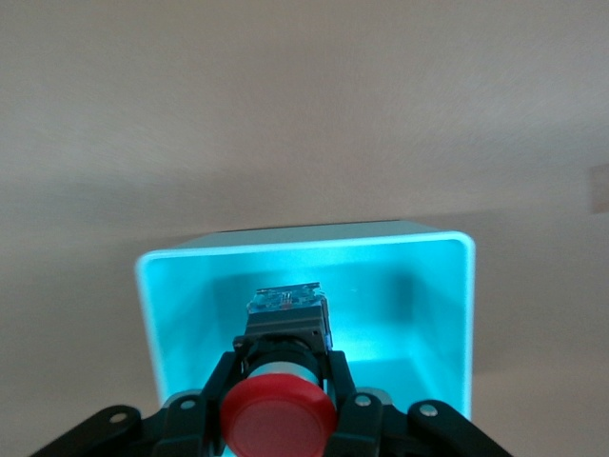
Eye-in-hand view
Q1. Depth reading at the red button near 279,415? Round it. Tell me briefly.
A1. Roughly 4 inches from the viewpoint.

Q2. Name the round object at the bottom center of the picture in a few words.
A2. a red button-like cap

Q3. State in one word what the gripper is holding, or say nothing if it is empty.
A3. Nothing

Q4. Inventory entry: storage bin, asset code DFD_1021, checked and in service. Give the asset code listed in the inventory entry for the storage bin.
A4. The asset code listed for the storage bin is DFD_1021.

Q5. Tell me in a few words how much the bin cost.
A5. Can't tell from the photo

